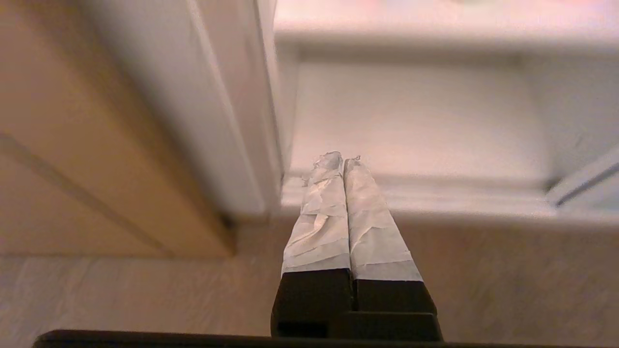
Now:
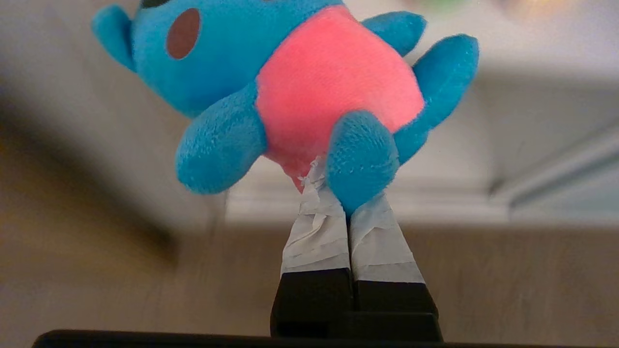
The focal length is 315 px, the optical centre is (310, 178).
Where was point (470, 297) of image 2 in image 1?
[529, 300]
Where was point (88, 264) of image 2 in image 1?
[166, 233]
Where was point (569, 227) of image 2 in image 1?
out of view
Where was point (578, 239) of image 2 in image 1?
out of view
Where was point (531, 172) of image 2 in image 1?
[592, 164]
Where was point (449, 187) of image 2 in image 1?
[502, 184]
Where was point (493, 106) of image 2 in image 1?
[547, 104]
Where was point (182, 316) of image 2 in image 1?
[238, 296]
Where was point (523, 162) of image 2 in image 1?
[583, 157]
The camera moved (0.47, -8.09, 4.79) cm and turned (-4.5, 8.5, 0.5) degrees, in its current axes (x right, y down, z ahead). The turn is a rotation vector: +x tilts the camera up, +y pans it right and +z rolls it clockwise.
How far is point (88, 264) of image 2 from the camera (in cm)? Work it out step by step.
Same point in image 1: (166, 233)
Lens distortion: small
Without the rotation = (166, 233) rotated by (4.5, -8.5, -0.5) degrees = (107, 213)
Shift in y = 213 - 264 = -51 px
Pixels from centre = 213 - 178 = 35 px
Depth = (focal length * move down - pixels from centre * move ahead) / shift = (315 * (-8.09) - 35 * 4.79) / (-51) = (-2548.35 - 167.65) / (-51) = -2716 / (-51) = 53.3 cm
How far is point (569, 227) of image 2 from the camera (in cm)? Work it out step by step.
Same point in image 1: out of view, so can't triangulate
Depth by eye ~ 95.4 cm
